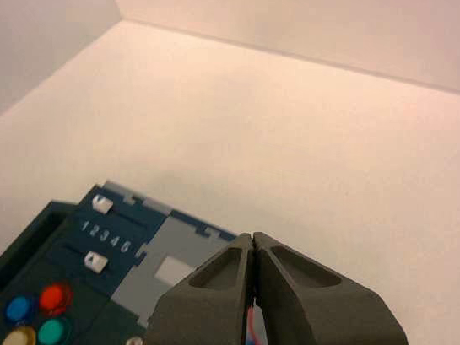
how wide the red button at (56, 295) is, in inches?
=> 1.2 in
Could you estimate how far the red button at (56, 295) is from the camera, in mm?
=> 337 mm
